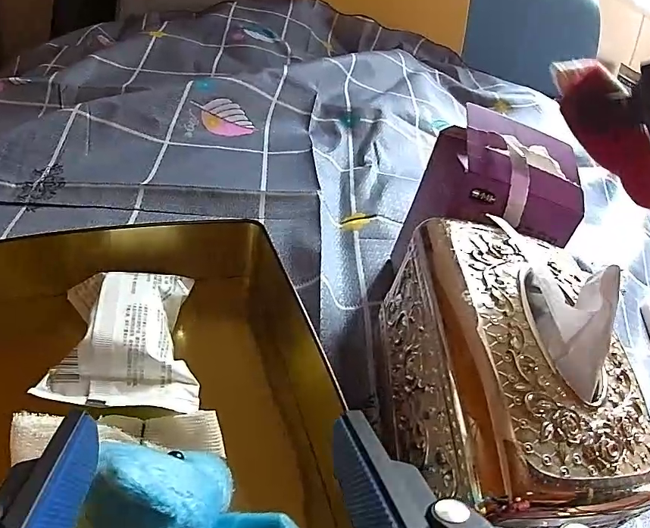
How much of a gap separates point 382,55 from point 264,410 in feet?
2.08

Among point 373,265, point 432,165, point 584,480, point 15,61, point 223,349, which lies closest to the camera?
point 584,480

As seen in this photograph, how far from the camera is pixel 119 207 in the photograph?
367 mm

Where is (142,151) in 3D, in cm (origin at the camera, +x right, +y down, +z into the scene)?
(-18.3, -11.8, 44.2)

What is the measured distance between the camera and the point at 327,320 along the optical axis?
31.0 centimetres

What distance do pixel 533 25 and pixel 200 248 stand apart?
100.8 centimetres

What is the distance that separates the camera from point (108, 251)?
0.28 m

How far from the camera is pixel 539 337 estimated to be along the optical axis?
193mm

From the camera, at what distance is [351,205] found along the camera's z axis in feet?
1.47

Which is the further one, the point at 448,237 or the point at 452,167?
the point at 452,167

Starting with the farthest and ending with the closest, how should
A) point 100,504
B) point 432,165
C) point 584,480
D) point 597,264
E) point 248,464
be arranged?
point 597,264
point 432,165
point 248,464
point 584,480
point 100,504

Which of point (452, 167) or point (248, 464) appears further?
point (452, 167)

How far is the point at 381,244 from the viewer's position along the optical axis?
405 mm

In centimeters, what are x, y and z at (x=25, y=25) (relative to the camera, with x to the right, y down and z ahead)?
(-84.4, -75.2, 104.9)

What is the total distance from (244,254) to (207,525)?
198mm

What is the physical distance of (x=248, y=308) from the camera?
1.029 ft

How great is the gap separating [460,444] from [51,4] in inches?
57.15

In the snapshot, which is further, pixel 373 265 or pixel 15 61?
pixel 15 61

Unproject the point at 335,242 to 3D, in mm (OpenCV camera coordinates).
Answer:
(9, -18, 389)

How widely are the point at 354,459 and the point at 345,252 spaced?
12.00 inches

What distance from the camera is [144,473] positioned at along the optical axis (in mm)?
133

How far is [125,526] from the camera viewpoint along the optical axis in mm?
125

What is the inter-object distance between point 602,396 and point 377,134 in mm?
440
